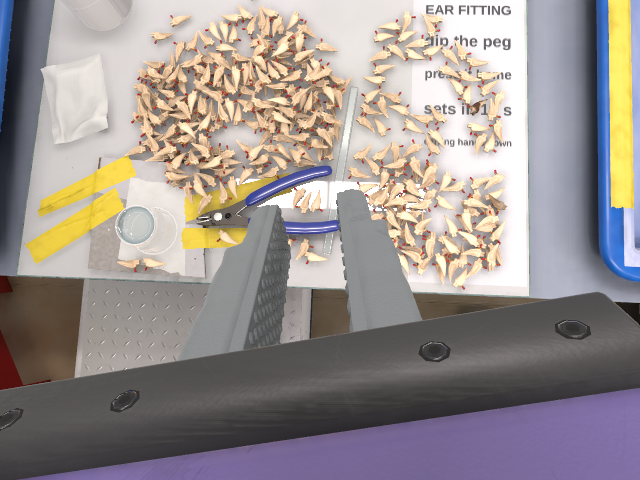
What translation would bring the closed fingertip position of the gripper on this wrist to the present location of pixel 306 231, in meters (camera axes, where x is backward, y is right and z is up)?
(-0.203, -0.009, 0.001)

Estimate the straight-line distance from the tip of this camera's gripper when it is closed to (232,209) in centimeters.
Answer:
23.2

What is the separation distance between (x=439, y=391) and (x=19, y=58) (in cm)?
53.5

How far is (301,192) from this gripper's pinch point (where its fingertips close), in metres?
0.22

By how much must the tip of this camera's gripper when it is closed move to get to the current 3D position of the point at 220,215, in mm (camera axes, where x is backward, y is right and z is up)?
(-214, -88, 16)

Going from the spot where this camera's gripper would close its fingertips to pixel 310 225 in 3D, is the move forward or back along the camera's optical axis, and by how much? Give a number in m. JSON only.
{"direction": "forward", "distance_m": 0.204}

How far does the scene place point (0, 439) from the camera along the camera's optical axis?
0.07 metres

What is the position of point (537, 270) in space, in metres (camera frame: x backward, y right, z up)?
(-0.393, 0.196, -0.027)

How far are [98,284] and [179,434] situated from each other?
3.401 ft

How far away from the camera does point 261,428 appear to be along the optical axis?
60 millimetres

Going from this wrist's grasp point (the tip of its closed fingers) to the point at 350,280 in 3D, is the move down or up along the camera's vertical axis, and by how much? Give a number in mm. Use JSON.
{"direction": "down", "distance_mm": 17}

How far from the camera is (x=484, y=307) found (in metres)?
1.12

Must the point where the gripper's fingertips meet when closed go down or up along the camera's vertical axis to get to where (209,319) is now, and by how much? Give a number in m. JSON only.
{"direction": "down", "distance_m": 0.027}

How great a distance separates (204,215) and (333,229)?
12.0 cm

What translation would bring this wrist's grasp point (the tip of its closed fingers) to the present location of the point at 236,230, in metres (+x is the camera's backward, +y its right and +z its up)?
(-0.220, -0.074, 0.002)

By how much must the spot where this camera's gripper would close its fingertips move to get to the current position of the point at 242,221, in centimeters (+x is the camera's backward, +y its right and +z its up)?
(-21.2, -6.7, 1.0)

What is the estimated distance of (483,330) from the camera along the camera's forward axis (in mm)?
69

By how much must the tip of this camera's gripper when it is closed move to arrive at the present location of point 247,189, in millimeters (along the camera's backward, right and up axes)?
(-224, -65, 40)

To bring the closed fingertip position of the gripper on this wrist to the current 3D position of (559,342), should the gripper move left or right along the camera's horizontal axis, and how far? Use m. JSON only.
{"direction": "right", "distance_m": 0.038}

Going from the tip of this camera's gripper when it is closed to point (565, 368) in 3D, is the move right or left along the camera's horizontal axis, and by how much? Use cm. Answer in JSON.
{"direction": "right", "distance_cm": 3.6}
